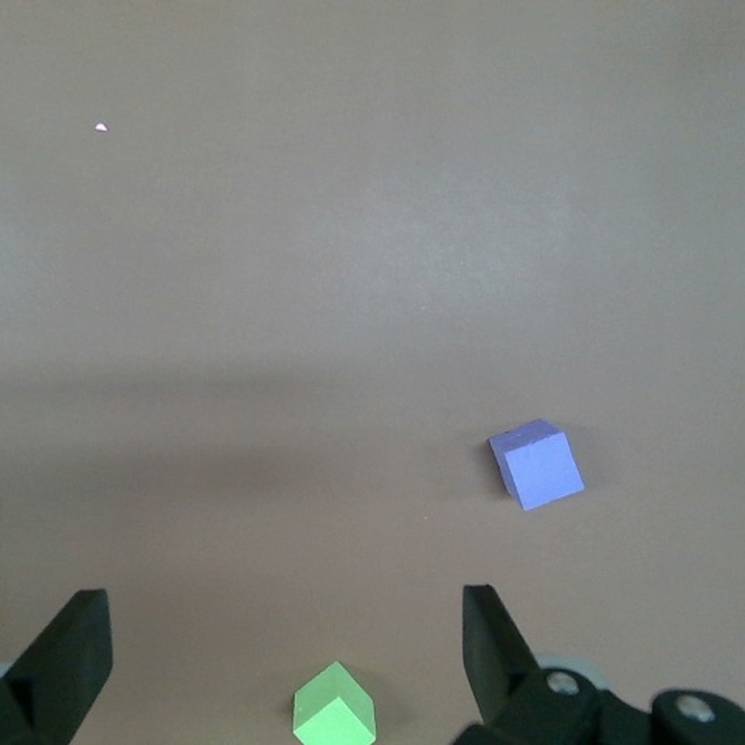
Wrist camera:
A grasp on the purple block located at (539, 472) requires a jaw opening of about 6 centimetres.
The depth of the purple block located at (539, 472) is 55 centimetres.
